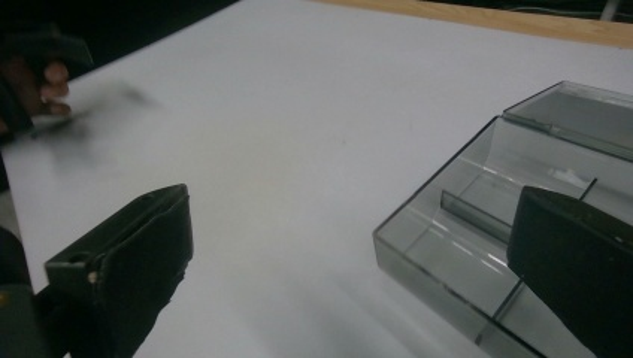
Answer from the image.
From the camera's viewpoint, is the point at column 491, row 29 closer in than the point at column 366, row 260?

no

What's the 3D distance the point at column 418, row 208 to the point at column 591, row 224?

Straight line: 12.2 cm.

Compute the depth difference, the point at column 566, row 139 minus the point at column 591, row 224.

It's 12.3 cm deeper.

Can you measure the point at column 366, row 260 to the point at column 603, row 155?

The distance is about 14.7 cm.

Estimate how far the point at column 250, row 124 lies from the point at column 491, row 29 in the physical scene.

The distance is about 30.2 cm.

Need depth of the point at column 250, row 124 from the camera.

Estimated at 34.1 cm.

